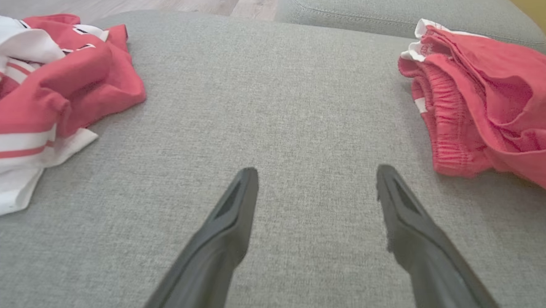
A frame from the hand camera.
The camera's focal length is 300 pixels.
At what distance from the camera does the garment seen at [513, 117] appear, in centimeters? 15.1 centimeters.
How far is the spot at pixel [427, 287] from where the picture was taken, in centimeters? 6.5 centimeters.
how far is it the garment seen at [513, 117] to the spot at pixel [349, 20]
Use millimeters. 429 millimeters.
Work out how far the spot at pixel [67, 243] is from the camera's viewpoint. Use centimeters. 16.4 centimeters.
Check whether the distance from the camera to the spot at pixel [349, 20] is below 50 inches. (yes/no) Yes.
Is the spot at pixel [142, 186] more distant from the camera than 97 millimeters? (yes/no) Yes.
